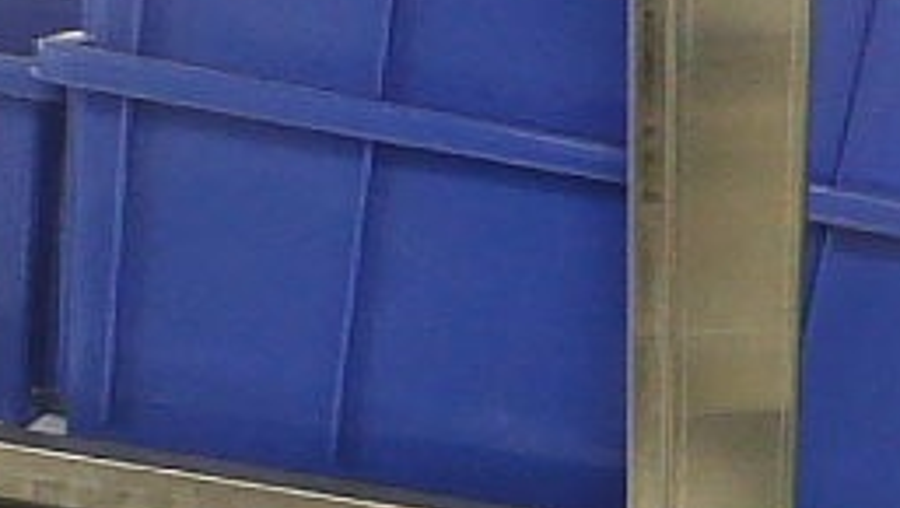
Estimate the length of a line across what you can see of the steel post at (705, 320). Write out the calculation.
Physical span ≈ 6.4 cm
Edge pixels: (630, 320), (798, 322)
Span in the image = sqrt((798 - 630)^2 + (322 - 320)^2) = 168 px
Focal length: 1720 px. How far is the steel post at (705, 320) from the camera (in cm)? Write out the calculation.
Distance = focal length * physical span / span in the image = 1720 * 6.4 / 168 = 65.5 cm
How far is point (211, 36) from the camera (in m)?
0.718
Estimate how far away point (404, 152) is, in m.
0.723
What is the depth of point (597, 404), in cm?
75.0
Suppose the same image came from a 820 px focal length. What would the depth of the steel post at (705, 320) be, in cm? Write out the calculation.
Distance = focal length * physical span / span in the image = 820 * 6.4 / 168 = 31.2 cm
